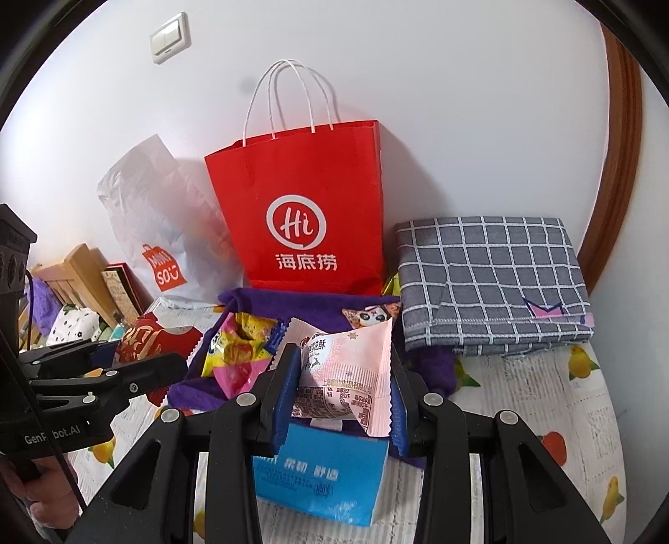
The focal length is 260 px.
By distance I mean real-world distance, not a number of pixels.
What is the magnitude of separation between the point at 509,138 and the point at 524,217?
14.6cm

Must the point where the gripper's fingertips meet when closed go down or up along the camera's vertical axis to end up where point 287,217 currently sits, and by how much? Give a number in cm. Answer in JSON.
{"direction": "up", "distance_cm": 12.5}

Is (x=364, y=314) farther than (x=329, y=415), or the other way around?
(x=364, y=314)

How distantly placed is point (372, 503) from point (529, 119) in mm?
532

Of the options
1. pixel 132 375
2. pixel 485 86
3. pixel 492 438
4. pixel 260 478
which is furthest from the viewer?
pixel 485 86

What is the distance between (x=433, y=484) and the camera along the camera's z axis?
1.74 inches

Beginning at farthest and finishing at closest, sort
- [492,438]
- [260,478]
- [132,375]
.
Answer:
[260,478] > [132,375] > [492,438]

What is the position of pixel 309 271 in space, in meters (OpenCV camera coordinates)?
(-0.046, -0.020, 0.387)

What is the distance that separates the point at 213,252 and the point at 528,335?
0.493m

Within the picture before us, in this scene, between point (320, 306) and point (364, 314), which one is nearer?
point (364, 314)

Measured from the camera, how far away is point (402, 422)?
0.239 ft

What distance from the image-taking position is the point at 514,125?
0.277m

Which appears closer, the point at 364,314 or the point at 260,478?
the point at 260,478

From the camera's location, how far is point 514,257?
14.08 inches

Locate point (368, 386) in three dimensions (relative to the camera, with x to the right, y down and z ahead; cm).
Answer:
(1.1, 3.8, 9.1)

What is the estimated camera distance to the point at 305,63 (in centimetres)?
26.9

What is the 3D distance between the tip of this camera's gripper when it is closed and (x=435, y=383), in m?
0.184

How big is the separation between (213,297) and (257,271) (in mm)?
109

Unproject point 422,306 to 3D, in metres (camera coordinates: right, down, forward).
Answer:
(0.107, 0.028, 0.323)

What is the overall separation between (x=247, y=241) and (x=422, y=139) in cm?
30.8

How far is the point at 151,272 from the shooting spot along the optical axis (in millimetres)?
404

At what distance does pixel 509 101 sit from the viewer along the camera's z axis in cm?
25.3

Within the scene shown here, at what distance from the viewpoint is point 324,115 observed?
325 millimetres

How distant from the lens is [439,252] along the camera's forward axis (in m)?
0.387

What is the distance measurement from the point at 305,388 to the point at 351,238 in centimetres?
26.2

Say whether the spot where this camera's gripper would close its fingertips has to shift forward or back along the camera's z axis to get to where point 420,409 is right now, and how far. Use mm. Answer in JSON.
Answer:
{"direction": "back", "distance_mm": 55}

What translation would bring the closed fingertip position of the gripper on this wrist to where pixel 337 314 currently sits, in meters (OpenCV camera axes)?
(-0.005, 0.008, 0.266)
